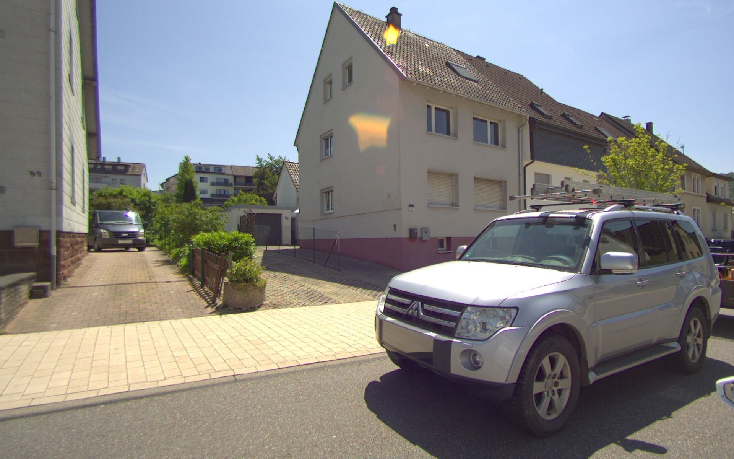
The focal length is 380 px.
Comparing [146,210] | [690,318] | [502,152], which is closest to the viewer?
[690,318]

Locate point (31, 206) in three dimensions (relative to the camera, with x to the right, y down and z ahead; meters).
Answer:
(-7.16, -0.52, 7.96)

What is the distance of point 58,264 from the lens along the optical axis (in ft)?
27.7

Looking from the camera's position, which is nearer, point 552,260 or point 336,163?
point 552,260

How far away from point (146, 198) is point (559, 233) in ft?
90.4

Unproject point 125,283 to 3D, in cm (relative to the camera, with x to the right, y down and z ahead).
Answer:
(-559, 112, 863)

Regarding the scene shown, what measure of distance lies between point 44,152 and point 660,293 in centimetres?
1114

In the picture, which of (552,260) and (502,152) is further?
(502,152)

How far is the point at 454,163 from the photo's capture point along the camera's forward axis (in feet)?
50.5

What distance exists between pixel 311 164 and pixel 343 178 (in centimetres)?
377

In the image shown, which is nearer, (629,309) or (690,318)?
(629,309)

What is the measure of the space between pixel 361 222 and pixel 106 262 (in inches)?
360

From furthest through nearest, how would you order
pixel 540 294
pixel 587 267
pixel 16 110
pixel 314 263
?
pixel 314 263
pixel 16 110
pixel 587 267
pixel 540 294

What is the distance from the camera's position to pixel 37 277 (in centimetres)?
799

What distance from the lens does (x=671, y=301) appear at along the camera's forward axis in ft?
13.5

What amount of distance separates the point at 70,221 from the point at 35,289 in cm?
381

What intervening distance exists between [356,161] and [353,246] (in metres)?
3.55

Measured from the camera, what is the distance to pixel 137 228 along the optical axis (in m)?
17.9

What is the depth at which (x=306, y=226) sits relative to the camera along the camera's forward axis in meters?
21.0

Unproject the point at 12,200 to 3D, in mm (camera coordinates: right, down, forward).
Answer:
(-7402, -631, 7806)

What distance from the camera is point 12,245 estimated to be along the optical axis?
7786 mm

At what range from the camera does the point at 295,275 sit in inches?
437

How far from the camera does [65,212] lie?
30.5 ft
